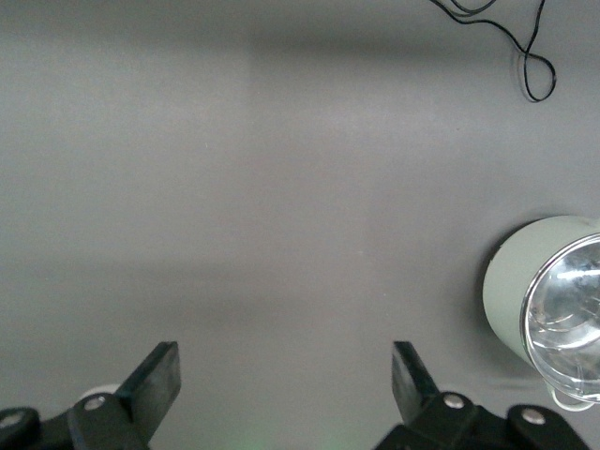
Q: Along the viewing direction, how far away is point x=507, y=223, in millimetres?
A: Approximately 600 mm
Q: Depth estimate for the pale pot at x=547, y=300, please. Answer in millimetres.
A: Approximately 572 mm
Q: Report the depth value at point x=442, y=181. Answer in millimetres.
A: Approximately 590 mm
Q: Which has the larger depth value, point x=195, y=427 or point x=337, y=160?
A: Point x=195, y=427
